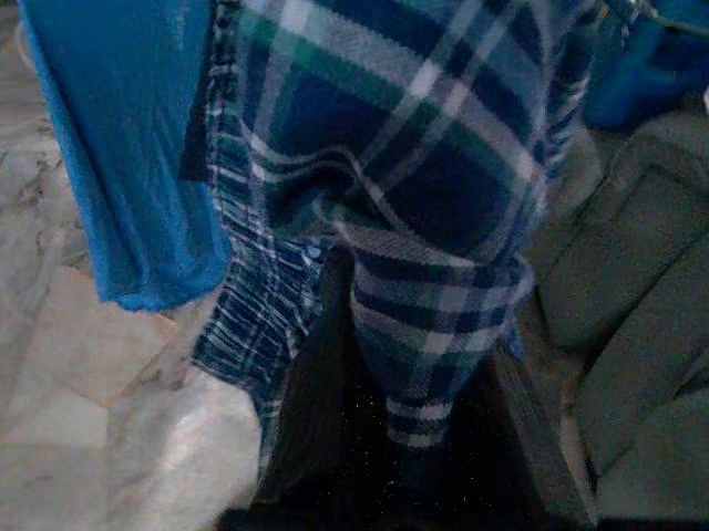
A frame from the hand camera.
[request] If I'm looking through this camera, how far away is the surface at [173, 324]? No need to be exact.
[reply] 89 cm
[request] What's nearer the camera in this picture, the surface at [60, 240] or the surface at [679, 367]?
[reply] the surface at [679, 367]
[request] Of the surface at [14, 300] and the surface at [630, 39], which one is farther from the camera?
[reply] the surface at [14, 300]
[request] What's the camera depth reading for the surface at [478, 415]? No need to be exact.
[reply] 6 cm
